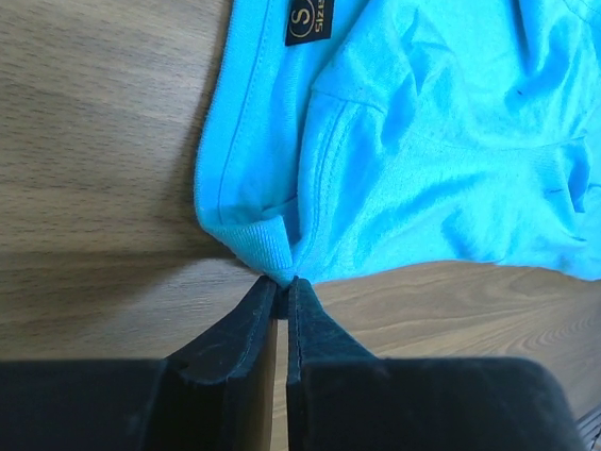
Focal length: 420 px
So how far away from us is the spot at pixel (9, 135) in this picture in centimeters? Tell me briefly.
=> Somewhere near 11.2cm.
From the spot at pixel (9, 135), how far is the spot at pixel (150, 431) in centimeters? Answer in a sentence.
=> I get 11.3cm.
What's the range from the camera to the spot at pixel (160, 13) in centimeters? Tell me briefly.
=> Roughly 12.6cm.
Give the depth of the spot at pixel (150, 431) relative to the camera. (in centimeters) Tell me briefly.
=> Estimated at 3.0cm.
